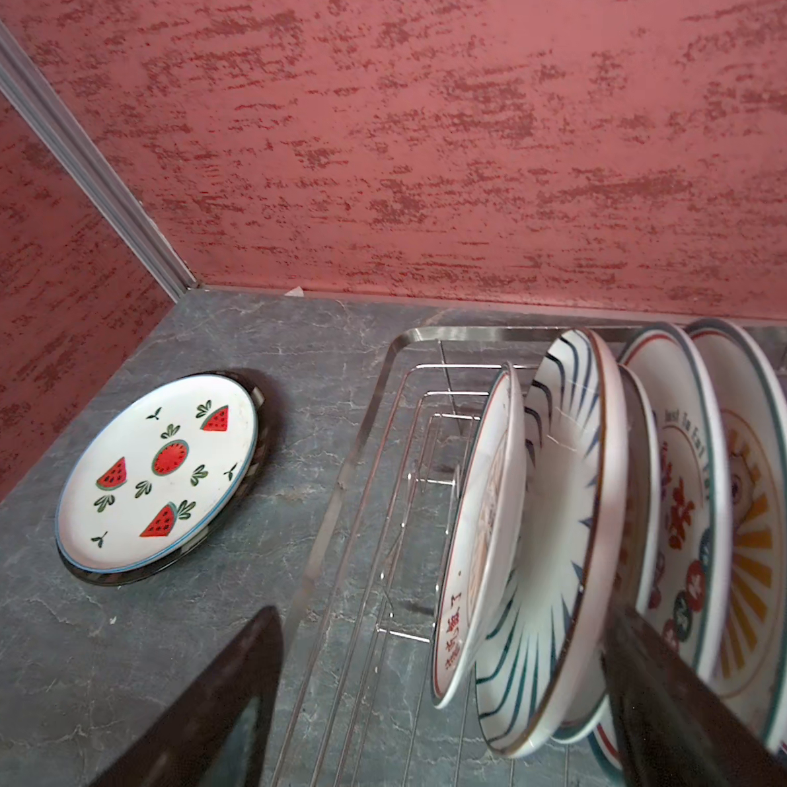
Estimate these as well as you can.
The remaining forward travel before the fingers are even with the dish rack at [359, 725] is 4 in.
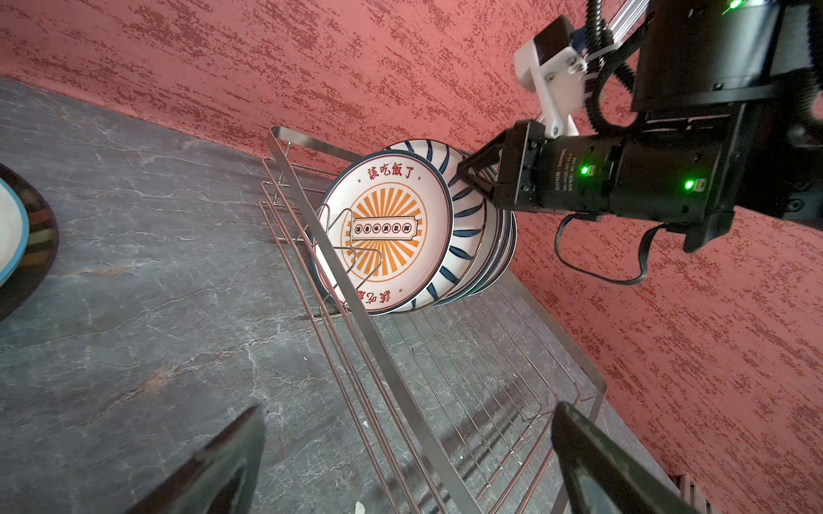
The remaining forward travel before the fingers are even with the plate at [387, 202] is 11 in.
